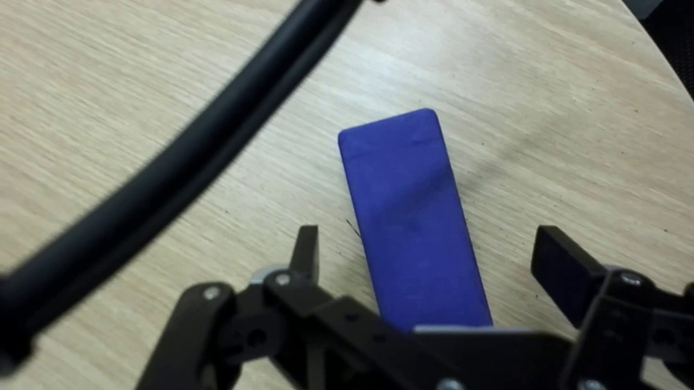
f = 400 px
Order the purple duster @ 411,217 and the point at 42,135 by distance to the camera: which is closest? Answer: The purple duster @ 411,217.
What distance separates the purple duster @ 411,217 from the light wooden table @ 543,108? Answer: 3.7 inches.
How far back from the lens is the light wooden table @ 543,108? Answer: 8.1 inches.
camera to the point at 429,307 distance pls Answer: 7.2 inches.
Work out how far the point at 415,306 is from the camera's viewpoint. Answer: 7.2 inches.
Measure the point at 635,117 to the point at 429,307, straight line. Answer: 5.6 inches.
